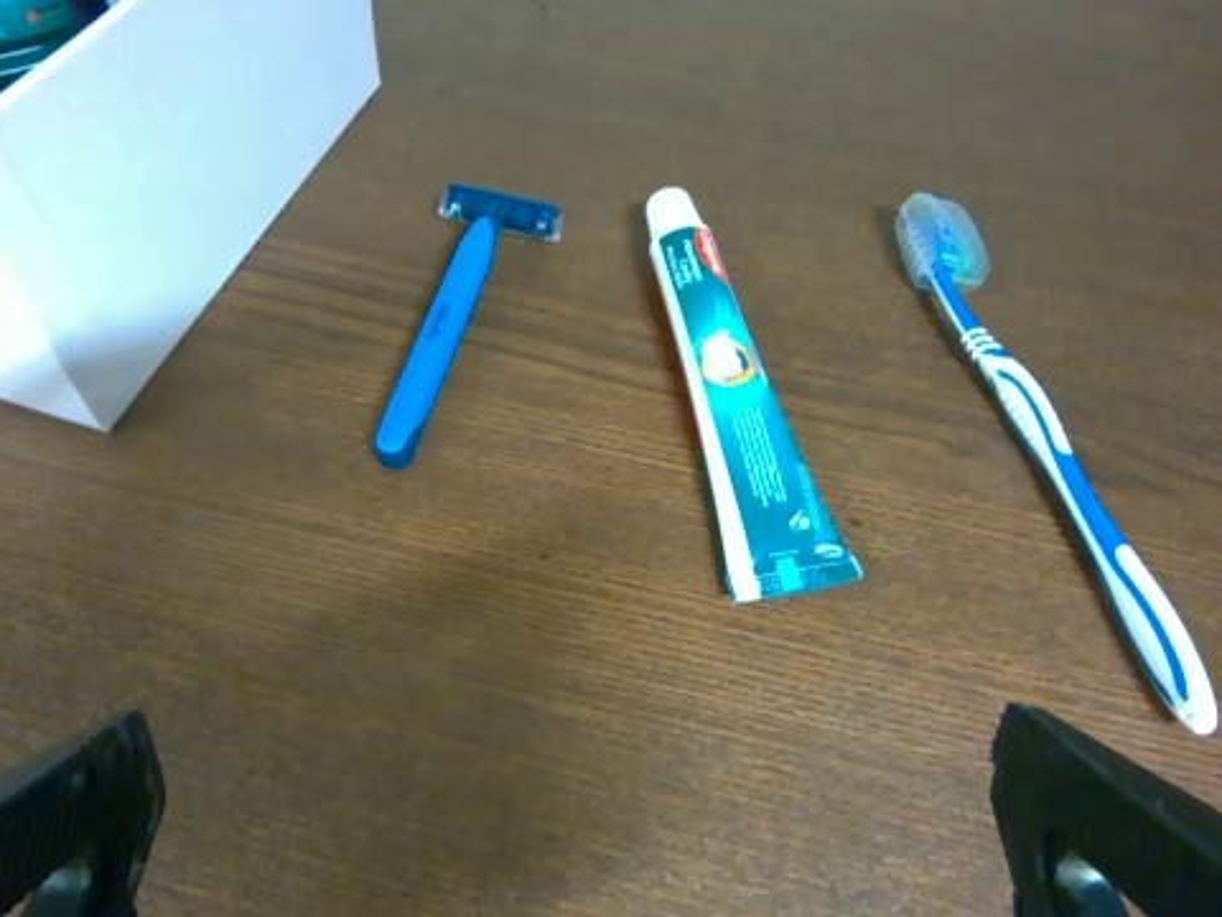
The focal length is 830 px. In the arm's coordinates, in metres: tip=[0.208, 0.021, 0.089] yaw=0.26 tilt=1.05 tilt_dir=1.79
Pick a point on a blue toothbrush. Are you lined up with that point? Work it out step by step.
Blue toothbrush: pixel (940, 245)
Where the gripper would land if lowered straight down: (526, 888)
Offset right in the picture ≈ 0.137 m
Offset up in the picture ≈ 0.200 m
Picture right, in the arm's axes = (cos(yaw), sin(yaw)) = (cos(0.26), sin(0.26)) = (0.966, 0.257)
Picture up, in the arm's axes = (-sin(yaw), cos(yaw)) = (-0.257, 0.966)
Move = offset right * picture right + offset up * picture up = 0.137 * (0.966, 0.257) + 0.200 * (-0.257, 0.966) = (0.081, 0.228) m
Target = tip + move = (0.208, 0.021) + (0.081, 0.228) = (0.289, 0.249) m
Length of the move = sqrt(0.081^2 + 0.228^2) = 0.242 m
Lined up (within 0.02 m)? 0.242 >= 0.02, so no
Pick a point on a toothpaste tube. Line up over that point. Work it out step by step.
Toothpaste tube: pixel (787, 559)
Where the gripper would land if lowered straight down: (526, 888)
Offset right in the picture ≈ 0.065 m
Offset up in the picture ≈ 0.078 m
Picture right, in the arm's axes = (cos(yaw), sin(yaw)) = (cos(0.26), sin(0.26)) = (0.966, 0.257)
Picture up, in the arm's axes = (-sin(yaw), cos(yaw)) = (-0.257, 0.966)
Move = offset right * picture right + offset up * picture up = 0.065 * (0.966, 0.257) + 0.078 * (-0.257, 0.966) = (0.043, 0.092) m
Target = tip + move = (0.208, 0.021) + (0.043, 0.092) = (0.251, 0.113) m
Length of the move = sqrt(0.043^2 + 0.092^2) = 0.102 m
Lined up to begin with (within 0.02 m)? 0.102 >= 0.02, so no
